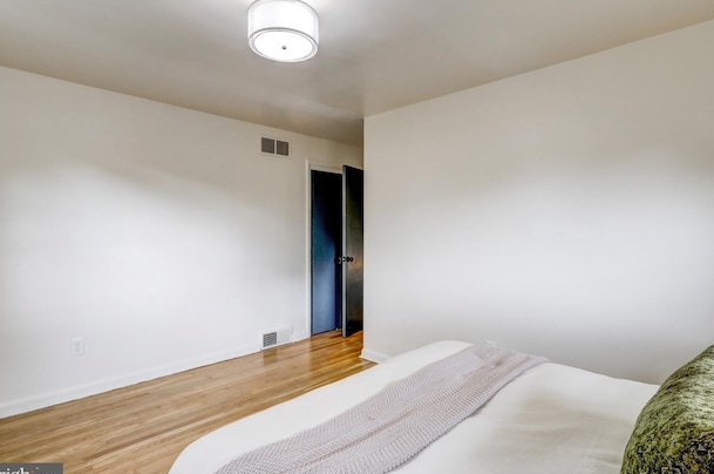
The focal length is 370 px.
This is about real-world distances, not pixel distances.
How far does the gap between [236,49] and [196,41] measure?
0.23m

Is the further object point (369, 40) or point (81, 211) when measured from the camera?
point (81, 211)

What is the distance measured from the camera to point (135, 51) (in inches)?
91.0

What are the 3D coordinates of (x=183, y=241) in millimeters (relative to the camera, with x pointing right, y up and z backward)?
(-1624, -39, -3428)

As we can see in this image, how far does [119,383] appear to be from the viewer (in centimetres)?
303

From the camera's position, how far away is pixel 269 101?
3.20 m

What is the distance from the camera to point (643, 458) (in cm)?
74

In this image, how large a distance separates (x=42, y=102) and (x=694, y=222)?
4338 millimetres

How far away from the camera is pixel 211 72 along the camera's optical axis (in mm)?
2611

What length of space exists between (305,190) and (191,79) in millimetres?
1876

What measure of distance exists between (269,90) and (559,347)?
2874 millimetres

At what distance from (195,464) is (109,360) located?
2506 mm

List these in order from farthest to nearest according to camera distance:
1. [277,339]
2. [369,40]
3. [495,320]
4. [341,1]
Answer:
[277,339], [495,320], [369,40], [341,1]

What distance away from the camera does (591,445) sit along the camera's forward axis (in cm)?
111

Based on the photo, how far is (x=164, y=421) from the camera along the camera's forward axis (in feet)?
8.14

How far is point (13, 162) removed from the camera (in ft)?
8.55

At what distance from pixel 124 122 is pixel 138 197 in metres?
0.63

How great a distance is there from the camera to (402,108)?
335 cm

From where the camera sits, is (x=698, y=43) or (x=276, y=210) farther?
(x=276, y=210)

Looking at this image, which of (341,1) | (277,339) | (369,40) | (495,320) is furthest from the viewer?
(277,339)

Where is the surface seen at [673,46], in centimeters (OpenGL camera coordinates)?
(180, 108, -208)

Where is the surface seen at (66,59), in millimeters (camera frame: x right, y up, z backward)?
(-1920, 1173, -2433)
